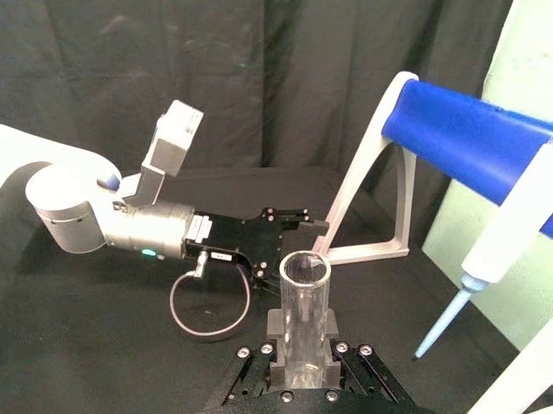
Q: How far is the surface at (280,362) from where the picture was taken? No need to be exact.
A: 13 cm
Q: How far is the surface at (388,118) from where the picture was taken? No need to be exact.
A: 41 cm
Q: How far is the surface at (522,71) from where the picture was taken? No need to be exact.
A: 68 cm
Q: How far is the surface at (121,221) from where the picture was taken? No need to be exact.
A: 33 cm
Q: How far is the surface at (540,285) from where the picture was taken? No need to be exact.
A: 68 cm
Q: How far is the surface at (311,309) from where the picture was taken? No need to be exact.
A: 12 cm
